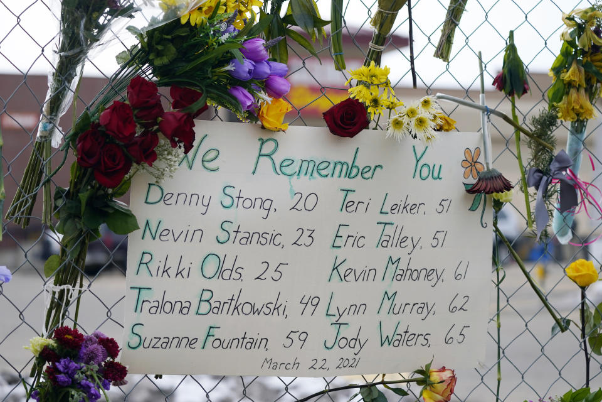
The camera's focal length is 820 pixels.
- From this vantage point, how far off is the gray ribbon bow at [545, 181], in centimetres? Return JSON.
- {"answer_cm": 135.5}
- how far away is the flower stem at [522, 165] from the camera in this shot
I need it in centimetres. Return JSON.
- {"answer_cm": 135.2}
- the camera and the white paper sign at [308, 257] less than 240 centimeters apart? Return JSON.
- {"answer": true}
- Give an estimate of the distance between the gray ribbon bow at [545, 181] and the red rose at [346, 118]. I need it in centimetres. Return JSON.
- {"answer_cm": 38.9}
- distance from camera to the red rose at [346, 118], in centimetres? Return JSON.
- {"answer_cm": 119.0}
- Give me the depth of the surface at [364, 239]. I need it in centimetres. Return JSON.
- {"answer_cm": 122.5}
